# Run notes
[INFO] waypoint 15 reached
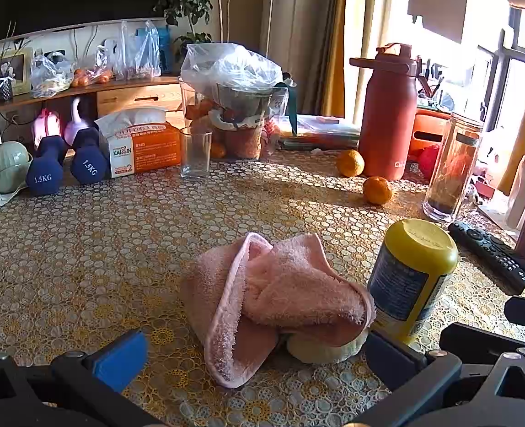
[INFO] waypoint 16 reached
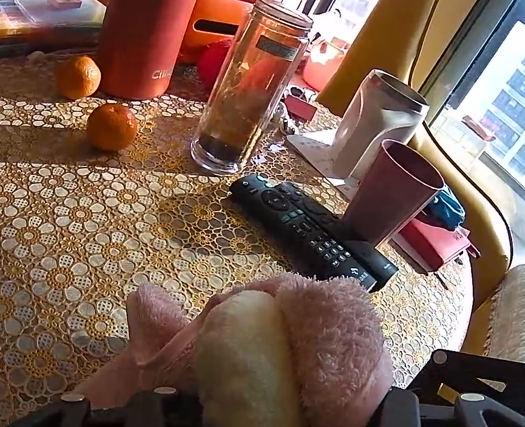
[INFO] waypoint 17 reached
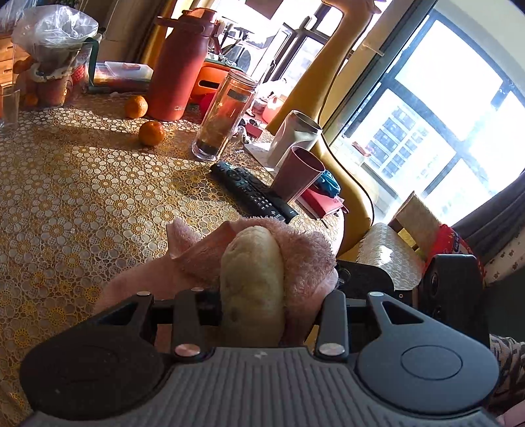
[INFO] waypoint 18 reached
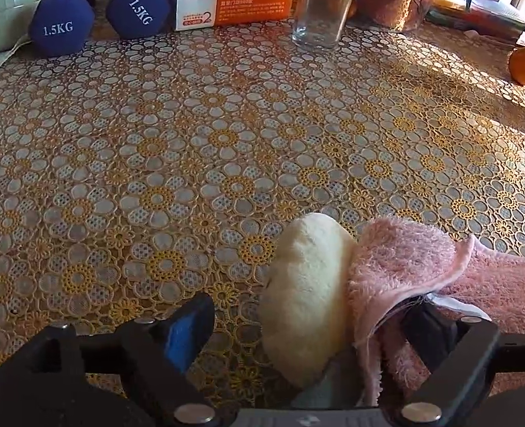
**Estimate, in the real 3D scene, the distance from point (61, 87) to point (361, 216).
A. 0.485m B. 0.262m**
B

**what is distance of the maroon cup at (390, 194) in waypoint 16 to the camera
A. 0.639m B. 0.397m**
B

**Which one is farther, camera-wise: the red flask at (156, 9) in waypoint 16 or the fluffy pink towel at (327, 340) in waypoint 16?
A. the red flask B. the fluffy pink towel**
A

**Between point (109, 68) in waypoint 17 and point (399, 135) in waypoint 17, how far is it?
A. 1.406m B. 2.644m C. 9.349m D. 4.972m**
B

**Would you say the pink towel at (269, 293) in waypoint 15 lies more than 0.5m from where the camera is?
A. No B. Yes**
A

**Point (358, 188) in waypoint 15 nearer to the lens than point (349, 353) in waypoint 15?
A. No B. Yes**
A

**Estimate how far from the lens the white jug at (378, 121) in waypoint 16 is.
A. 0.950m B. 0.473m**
B

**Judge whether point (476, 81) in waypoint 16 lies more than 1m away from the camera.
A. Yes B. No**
A

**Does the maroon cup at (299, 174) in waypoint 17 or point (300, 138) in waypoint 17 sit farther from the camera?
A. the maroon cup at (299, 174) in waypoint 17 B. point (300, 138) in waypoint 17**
B

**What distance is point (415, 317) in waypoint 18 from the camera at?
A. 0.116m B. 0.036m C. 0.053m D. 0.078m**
A

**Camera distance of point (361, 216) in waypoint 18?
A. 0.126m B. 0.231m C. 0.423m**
B

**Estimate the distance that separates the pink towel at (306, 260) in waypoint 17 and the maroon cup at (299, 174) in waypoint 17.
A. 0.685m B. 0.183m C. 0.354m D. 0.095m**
C

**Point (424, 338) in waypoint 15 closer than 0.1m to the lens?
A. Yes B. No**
B

